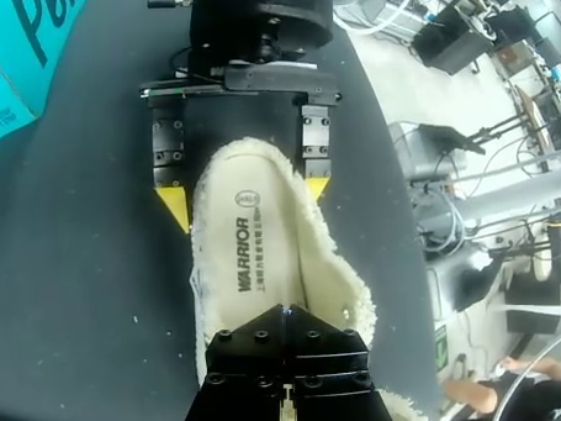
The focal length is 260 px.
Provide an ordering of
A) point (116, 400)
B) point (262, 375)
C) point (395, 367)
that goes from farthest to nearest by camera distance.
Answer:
point (395, 367) → point (116, 400) → point (262, 375)

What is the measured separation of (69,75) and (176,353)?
35.5 cm

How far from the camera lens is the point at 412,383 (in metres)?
0.230

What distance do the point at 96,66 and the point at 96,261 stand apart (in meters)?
0.259

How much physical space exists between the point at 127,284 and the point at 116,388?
0.093 m

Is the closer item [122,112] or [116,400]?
[116,400]

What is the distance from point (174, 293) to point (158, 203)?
3.20 inches

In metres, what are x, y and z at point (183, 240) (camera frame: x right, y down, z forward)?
(-0.084, 0.026, 0.214)

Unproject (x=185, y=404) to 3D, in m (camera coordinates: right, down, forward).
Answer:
(-0.077, 0.159, 0.160)

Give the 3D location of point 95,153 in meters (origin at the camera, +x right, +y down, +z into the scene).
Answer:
(-0.185, -0.056, 0.209)

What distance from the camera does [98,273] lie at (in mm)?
176

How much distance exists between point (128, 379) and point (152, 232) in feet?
0.429

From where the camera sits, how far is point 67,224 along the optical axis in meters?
0.178

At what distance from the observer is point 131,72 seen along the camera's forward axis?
25.8 centimetres

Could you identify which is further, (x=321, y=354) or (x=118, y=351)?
(x=118, y=351)

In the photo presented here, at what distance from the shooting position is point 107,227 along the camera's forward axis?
0.192 m

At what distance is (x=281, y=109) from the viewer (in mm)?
311

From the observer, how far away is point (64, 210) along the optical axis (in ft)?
0.592

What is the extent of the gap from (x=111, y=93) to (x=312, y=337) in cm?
31.9

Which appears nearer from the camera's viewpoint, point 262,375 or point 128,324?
point 262,375

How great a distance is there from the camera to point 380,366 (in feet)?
0.747

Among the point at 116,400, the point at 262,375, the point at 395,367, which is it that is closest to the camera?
the point at 262,375

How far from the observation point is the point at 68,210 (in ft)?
0.597
